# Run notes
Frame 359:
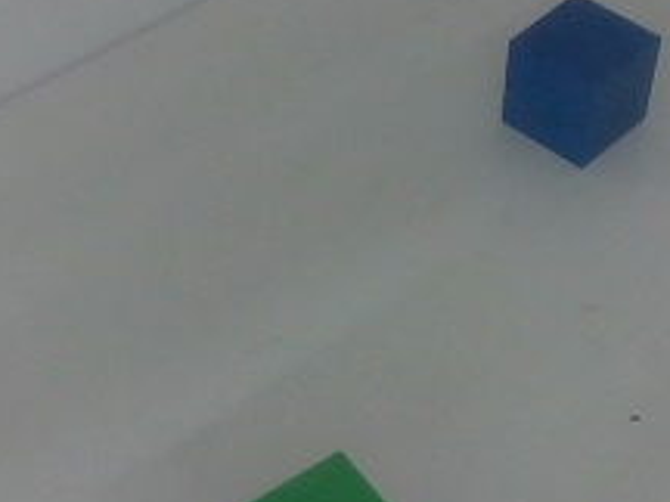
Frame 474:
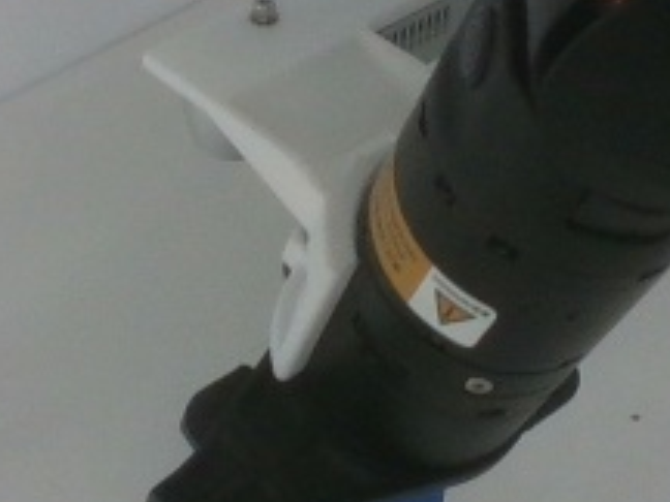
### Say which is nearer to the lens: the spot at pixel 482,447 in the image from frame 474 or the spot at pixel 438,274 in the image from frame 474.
the spot at pixel 438,274 in the image from frame 474

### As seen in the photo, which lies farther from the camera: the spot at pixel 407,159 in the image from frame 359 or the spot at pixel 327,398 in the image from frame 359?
the spot at pixel 407,159 in the image from frame 359

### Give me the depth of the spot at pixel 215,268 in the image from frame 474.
0.643m

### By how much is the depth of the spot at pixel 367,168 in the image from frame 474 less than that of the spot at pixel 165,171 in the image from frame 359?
0.398m

